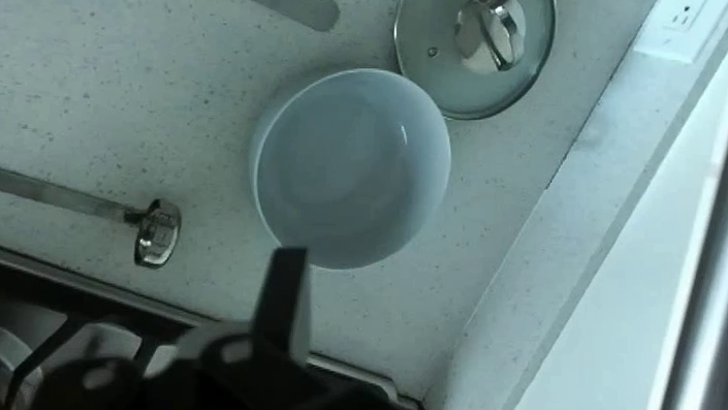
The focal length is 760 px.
Along the viewing direction, how far away is the flat pale countertop near <85, 52>?
[A] 90.1 cm
[B] 141.2 cm
[C] 57.5 cm
=> C
Along the viewing direction, how far away is the spot at <185, 186>?
[A] 64.2 cm
[B] 32.0 cm
=> A
Along the viewing direction, how far away is the spot at <444, 348>?
[A] 55.6 cm
[B] 81.5 cm
[C] 37.9 cm
[D] 119.4 cm
=> B
Along the viewing direction, how far away is the spot at <510, 23>?
[A] 68.7 cm
[B] 26.8 cm
[C] 42.9 cm
=> A
Along the viewing direction, how far away is the spot at <675, 179>?
[A] 69.4 cm
[B] 143.3 cm
[C] 296.0 cm
=> A
Along the viewing direction, how far away is the spot at <703, 328>?
[A] 6.5 cm
[B] 1.5 cm
[C] 13.7 cm
[D] 3.1 cm
=> C
What's farther from the viewpoint: the spot at <278, 328> or the spot at <488, 395>?
[A] the spot at <278, 328>
[B] the spot at <488, 395>
=> B
